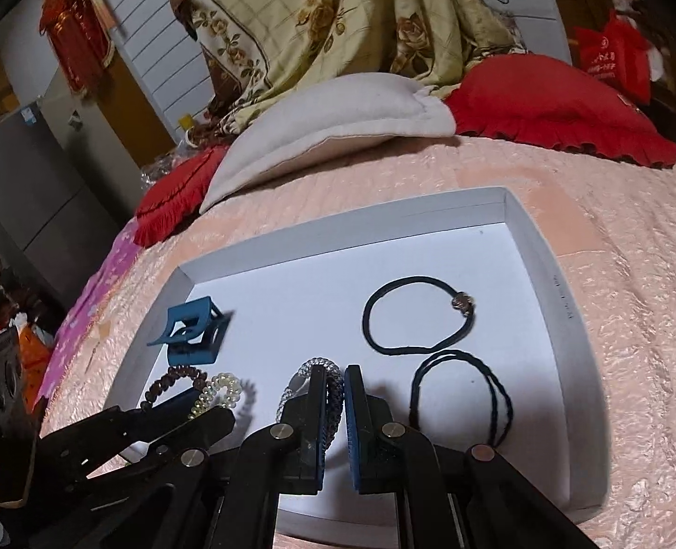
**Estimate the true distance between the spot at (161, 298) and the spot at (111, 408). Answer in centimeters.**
15.7 cm

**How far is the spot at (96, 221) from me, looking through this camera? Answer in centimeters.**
112.1 cm

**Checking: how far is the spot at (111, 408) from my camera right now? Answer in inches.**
5.1 in

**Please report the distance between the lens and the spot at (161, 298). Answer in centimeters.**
26.8 cm

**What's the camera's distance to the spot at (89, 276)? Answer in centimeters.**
106.3 cm

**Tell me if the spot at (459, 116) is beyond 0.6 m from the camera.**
No

